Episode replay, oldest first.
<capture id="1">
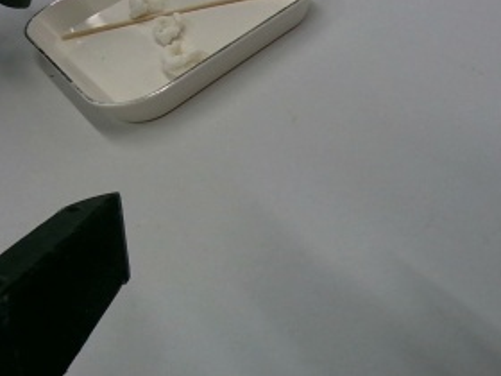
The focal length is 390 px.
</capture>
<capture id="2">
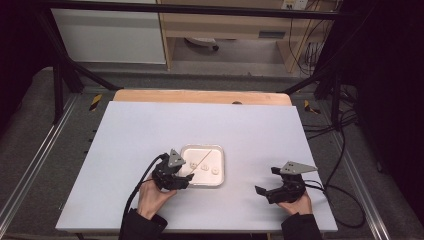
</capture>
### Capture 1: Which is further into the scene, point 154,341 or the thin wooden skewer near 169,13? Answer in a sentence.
Depth comparison of point 154,341 and the thin wooden skewer near 169,13: the farther is the thin wooden skewer near 169,13.

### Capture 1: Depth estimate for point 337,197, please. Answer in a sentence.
The distance from the camera to point 337,197 is 150 millimetres.

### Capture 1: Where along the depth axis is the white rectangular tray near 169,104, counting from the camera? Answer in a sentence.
Relative to the camera, the white rectangular tray near 169,104 sits at a depth of 197 millimetres.

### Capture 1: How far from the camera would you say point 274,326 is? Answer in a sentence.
The distance between the lens and point 274,326 is 126 millimetres.

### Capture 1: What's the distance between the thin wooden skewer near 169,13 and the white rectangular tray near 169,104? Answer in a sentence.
Measured point to point, the thin wooden skewer near 169,13 and the white rectangular tray near 169,104 are 101 millimetres apart.

